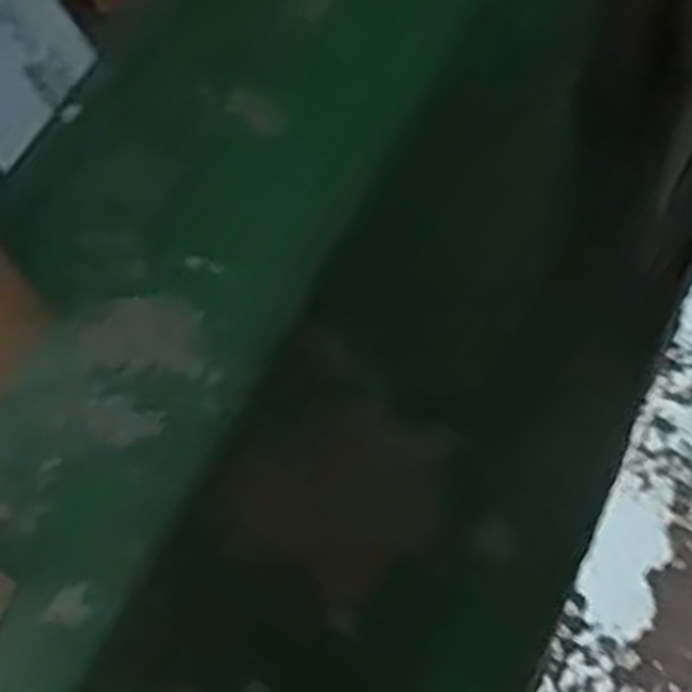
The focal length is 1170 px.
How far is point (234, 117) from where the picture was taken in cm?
237.4

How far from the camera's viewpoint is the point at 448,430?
1827 mm

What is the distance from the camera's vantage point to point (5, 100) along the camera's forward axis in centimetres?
233.1

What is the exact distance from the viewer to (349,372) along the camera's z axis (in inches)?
75.10

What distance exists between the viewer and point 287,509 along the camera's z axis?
1.811 metres

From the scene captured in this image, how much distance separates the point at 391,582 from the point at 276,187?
815 millimetres

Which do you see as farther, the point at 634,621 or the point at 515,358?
the point at 515,358

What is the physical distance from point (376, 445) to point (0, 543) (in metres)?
0.589

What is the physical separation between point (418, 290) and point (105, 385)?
54.5 cm

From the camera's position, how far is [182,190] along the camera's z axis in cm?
230.4

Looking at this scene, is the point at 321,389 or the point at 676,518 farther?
the point at 321,389

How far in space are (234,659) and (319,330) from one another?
564 millimetres

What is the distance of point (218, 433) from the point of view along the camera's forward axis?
75.46 inches

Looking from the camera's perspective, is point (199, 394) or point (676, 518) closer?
point (676, 518)

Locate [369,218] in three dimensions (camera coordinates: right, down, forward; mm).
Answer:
(44, -216, 2058)

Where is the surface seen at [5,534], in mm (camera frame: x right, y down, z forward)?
(-517, 292, 1842)

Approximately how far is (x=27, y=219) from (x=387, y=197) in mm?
693

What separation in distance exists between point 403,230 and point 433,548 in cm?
55.9

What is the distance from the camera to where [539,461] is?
1.776 meters

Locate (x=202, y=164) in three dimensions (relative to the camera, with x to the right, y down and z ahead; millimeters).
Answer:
(-267, -339, 2328)

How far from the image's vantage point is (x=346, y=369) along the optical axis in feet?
6.298
